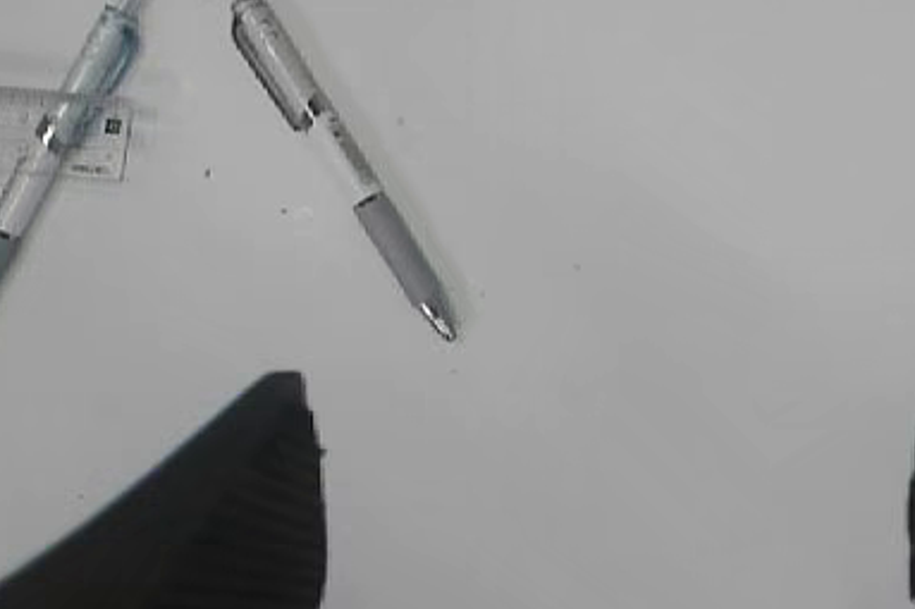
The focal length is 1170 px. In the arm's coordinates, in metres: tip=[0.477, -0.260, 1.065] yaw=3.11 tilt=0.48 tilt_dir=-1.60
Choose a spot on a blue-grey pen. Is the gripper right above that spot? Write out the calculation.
Blue-grey pen: pixel (111, 46)
Spot straight below the gripper: (596, 278)
Gap right in the picture ≈ -0.167 m
Gap up in the picture ≈ 0.081 m
Picture right, in the arm's axes = (cos(yaw), sin(yaw)) = (cos(3.11), sin(3.11)) = (-1.000, 0.032)
Picture up, in the arm's axes = (-sin(yaw), cos(yaw)) = (-0.032, -1.000)
Move = gap right * picture right + gap up * picture up = -0.167 * (-1.000, 0.032) + 0.081 * (-0.032, -1.000) = (0.164, -0.086) m
Goal = tip + move = (0.477, -0.260) + (0.164, -0.086) = (0.641, -0.346) m
Length of the move = sqrt(0.164^2 + (-0.086)^2) = 0.185 m
Lined up (within 0.02 m)? 0.185 >= 0.02, so no
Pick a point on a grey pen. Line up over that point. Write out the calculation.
Grey pen: pixel (261, 34)
Spot straight below the gripper: (596, 278)
Gap right in the picture ≈ -0.116 m
Gap up in the picture ≈ 0.084 m
Picture right, in the arm's axes = (cos(yaw), sin(yaw)) = (cos(3.11), sin(3.11)) = (-1.000, 0.032)
Picture up, in the arm's axes = (-sin(yaw), cos(yaw)) = (-0.032, -1.000)
Move = gap right * picture right + gap up * picture up = -0.116 * (-1.000, 0.032) + 0.084 * (-0.032, -1.000) = (0.113, -0.088) m
Goal = tip + move = (0.477, -0.260) + (0.113, -0.088) = (0.590, -0.348) m
Length of the move = sqrt(0.113^2 + (-0.088)^2) = 0.143 m
Already lined up (within 0.02 m)? 0.143 >= 0.02, so no
